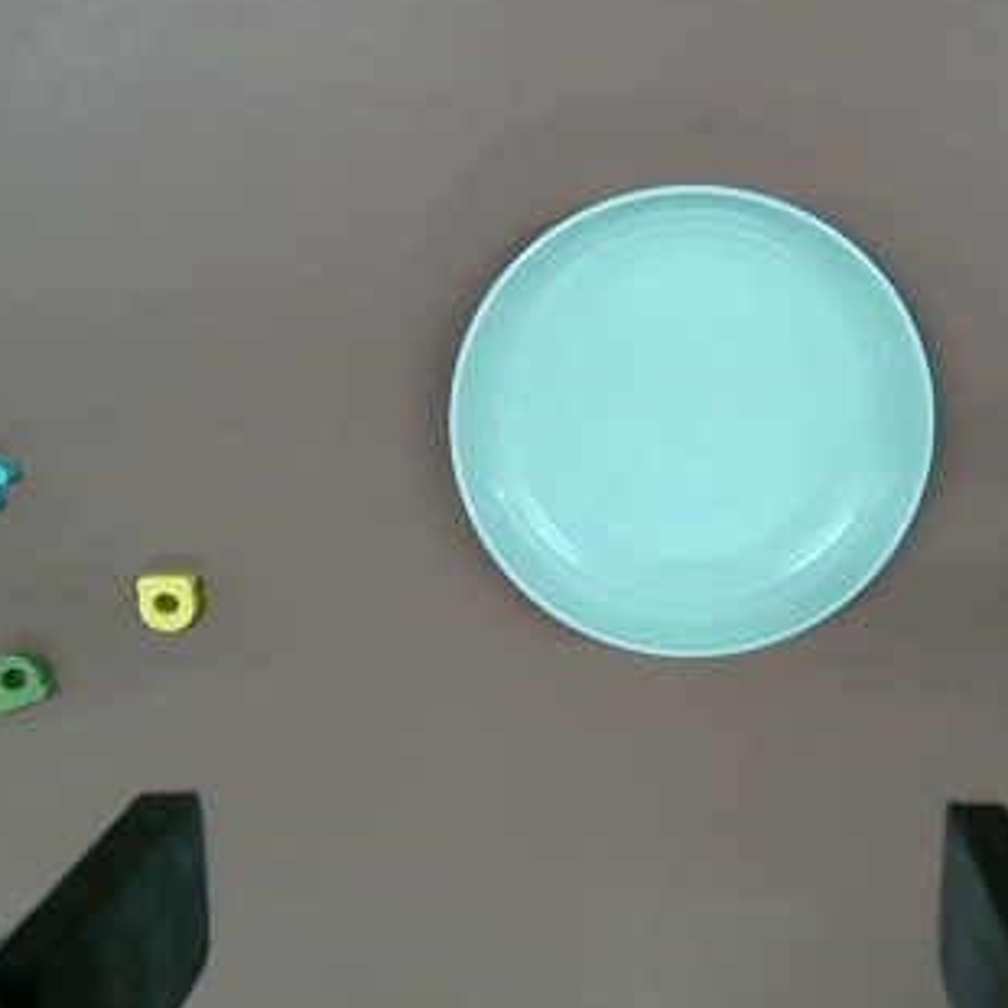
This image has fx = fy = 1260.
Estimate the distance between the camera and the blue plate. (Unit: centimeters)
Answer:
Around 53.4 cm
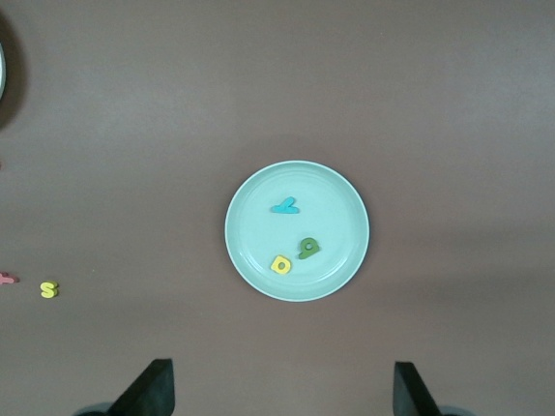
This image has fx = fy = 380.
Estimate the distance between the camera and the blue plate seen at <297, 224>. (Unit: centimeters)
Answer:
Around 53.3 cm
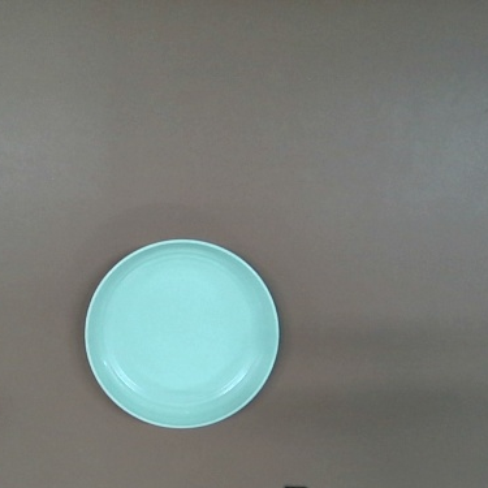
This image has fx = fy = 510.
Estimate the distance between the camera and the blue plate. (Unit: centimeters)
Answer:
Around 53.3 cm
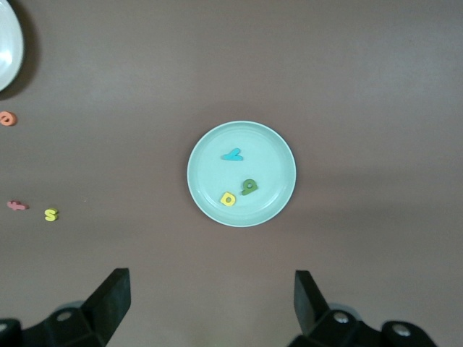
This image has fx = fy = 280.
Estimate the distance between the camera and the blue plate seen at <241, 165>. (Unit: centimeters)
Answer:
Around 52.7 cm
